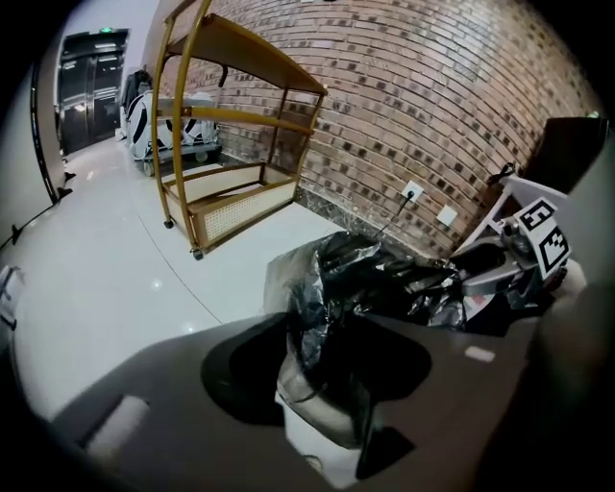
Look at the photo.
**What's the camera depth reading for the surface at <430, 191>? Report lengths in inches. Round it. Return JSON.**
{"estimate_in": 24}

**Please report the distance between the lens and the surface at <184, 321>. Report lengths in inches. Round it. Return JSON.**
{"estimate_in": 12}

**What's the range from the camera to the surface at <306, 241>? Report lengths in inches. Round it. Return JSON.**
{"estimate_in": 28}

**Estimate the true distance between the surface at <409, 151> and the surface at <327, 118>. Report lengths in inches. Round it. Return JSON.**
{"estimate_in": 18}

